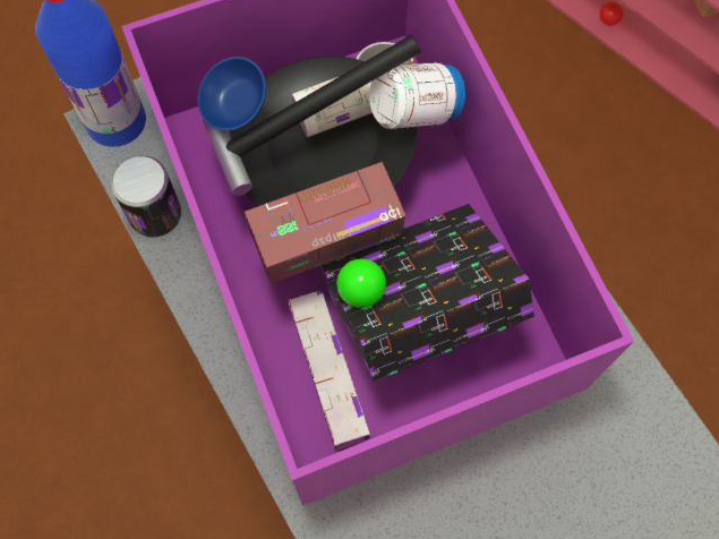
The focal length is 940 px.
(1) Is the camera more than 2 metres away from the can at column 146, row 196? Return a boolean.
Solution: False
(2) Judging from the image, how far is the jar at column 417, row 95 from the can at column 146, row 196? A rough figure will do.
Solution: About 0.4 metres
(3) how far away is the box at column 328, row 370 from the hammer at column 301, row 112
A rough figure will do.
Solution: About 0.3 metres
